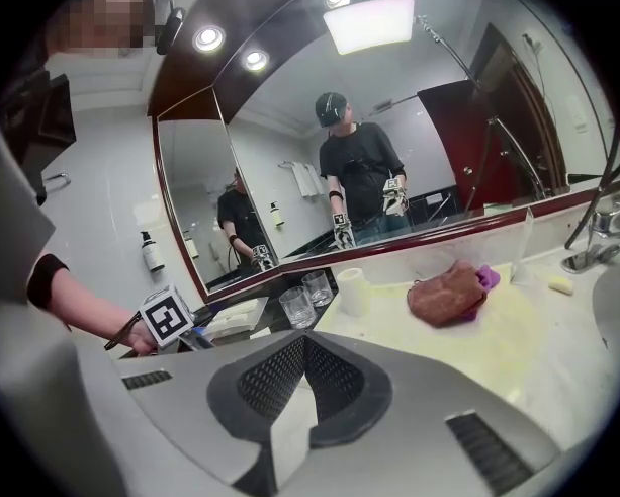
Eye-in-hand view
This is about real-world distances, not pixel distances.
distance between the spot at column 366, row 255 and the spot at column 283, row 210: 90.9 cm
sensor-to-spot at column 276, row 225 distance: 105.2 cm
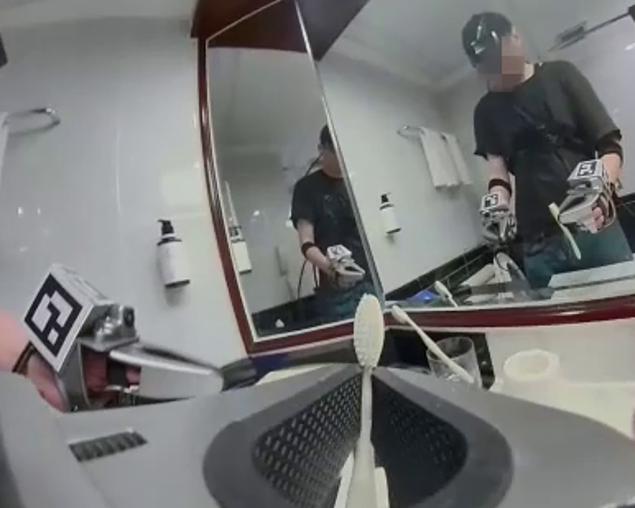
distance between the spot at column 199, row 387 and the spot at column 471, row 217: 169.2 cm
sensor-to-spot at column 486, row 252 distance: 146.3 cm
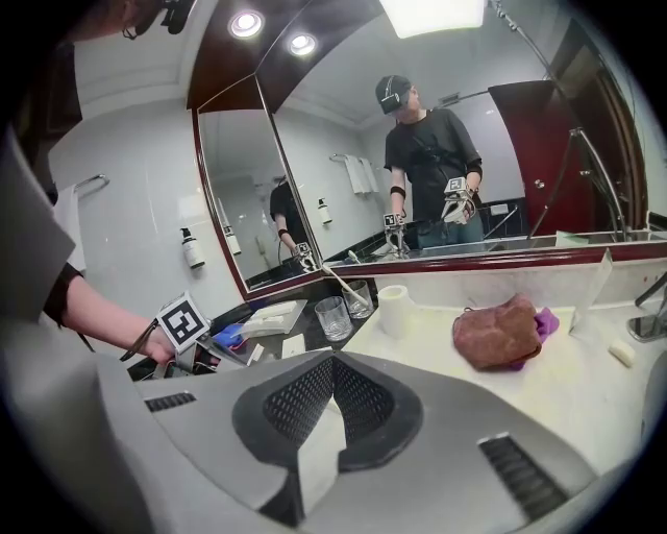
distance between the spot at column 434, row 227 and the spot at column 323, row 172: 86.8 cm
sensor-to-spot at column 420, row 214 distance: 83.7 cm
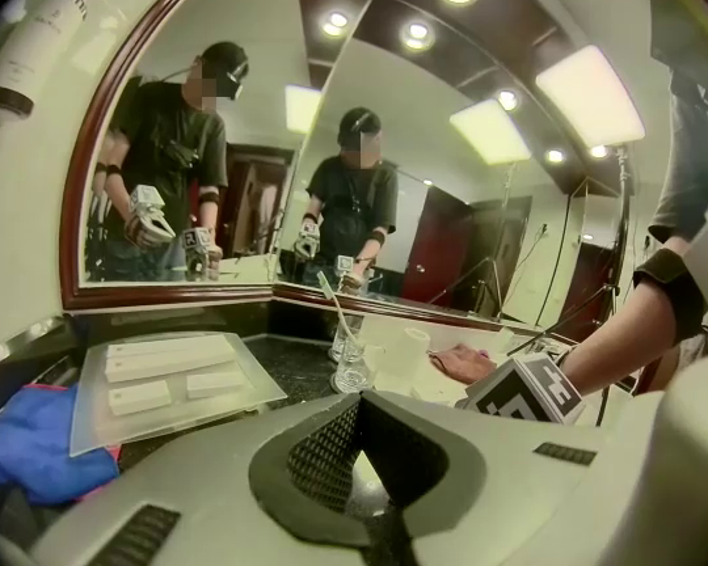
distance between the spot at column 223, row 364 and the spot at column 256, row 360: 5.8 cm
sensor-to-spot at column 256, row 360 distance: 30.0 cm
